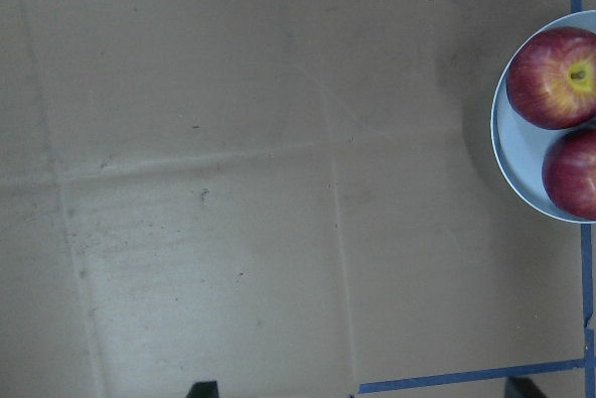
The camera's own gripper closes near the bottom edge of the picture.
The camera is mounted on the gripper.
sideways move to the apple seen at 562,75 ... 16.5 cm right.
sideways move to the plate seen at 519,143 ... 16.1 cm right.
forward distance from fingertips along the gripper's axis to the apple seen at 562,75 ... 20.8 cm.
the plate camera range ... 41.9 cm.
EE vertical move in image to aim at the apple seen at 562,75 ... Up.
